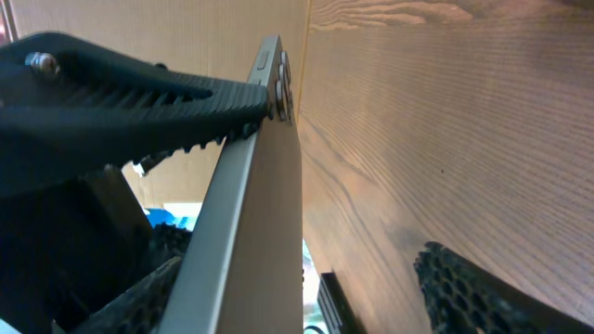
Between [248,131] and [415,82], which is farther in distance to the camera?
[415,82]

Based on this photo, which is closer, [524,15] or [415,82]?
[524,15]

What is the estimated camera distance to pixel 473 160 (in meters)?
0.225

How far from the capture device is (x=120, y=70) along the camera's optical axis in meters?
0.083

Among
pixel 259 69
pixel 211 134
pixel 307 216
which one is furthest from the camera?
pixel 307 216

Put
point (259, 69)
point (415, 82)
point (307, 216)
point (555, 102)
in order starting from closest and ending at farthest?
point (259, 69)
point (555, 102)
point (415, 82)
point (307, 216)

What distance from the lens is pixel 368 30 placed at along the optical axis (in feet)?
1.301

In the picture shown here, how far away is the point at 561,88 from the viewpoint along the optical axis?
6.54 inches

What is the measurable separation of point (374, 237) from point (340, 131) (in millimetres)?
187

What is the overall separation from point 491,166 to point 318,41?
0.479m

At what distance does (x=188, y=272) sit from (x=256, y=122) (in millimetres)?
38

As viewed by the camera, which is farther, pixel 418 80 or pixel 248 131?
pixel 418 80

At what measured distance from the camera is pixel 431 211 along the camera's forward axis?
271mm

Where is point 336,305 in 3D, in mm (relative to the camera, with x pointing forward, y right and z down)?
(450, 63, 211)

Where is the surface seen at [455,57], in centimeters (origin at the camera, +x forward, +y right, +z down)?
(24.4, 13.1, -8.8)

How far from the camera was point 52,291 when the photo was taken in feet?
0.328

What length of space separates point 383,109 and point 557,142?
0.198m

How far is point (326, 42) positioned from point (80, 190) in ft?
1.734

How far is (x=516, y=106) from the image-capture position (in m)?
0.192

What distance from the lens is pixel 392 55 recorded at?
0.337m

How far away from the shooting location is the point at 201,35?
2.120 ft

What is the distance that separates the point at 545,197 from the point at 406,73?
18.0 cm

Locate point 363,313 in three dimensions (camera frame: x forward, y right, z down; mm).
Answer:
(399, 92, 197)
